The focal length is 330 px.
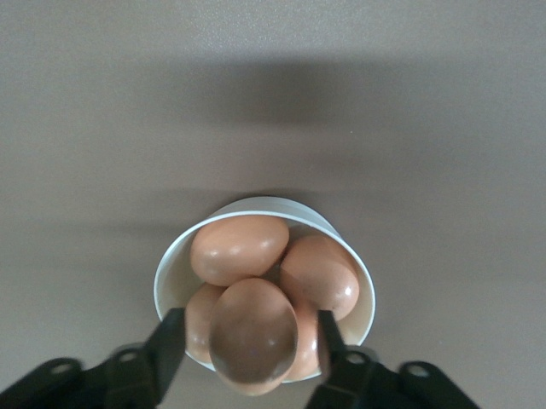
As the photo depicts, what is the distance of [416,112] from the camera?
173 mm

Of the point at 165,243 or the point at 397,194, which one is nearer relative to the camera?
the point at 397,194

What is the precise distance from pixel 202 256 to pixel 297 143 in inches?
3.14

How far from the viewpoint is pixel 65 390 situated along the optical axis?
99mm

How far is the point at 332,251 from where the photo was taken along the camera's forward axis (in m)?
0.170

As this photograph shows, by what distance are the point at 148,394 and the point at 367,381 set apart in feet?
0.212

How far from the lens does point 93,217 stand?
212 mm

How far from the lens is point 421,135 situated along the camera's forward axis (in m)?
0.178

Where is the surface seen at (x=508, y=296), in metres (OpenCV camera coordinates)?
(0.156, 0.060, 0.218)

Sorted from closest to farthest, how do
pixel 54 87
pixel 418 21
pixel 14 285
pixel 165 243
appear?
pixel 418 21 → pixel 54 87 → pixel 165 243 → pixel 14 285

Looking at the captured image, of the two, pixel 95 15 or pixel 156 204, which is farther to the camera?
pixel 156 204

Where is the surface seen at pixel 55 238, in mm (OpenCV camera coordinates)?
(-148, 22, 220)

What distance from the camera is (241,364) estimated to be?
0.137 m

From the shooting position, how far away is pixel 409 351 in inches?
9.58

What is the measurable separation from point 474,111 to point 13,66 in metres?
0.246

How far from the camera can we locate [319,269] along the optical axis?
16.7cm

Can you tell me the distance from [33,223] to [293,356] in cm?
19.0

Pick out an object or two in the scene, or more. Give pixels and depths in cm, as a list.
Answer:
- egg (254,335): 13.9 cm
- bowl (171,263): 18.1 cm
